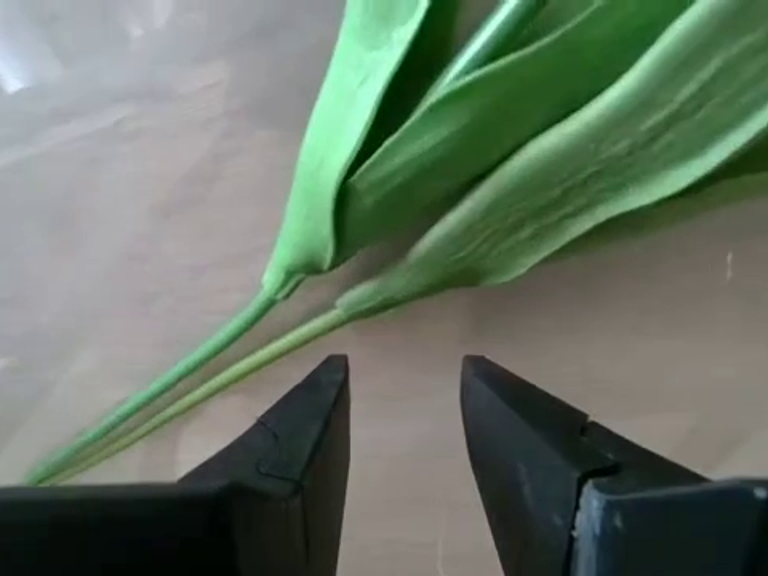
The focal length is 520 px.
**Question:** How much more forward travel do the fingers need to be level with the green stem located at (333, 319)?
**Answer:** Approximately 16 mm

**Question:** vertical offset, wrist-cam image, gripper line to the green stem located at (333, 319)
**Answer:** Up by 6 mm

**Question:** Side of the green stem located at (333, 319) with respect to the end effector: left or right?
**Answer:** Left

